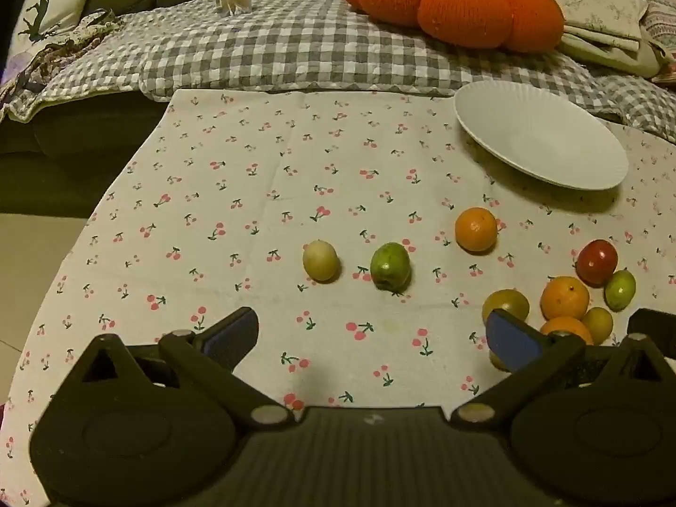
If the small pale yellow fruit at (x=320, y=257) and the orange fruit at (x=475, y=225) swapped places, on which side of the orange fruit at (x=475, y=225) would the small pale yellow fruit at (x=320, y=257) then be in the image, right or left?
right
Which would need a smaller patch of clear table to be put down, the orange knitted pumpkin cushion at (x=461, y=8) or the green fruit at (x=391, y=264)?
the green fruit
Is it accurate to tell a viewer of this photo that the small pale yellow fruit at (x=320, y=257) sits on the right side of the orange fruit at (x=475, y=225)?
no
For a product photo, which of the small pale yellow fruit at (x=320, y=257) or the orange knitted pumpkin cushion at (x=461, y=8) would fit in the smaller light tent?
the small pale yellow fruit
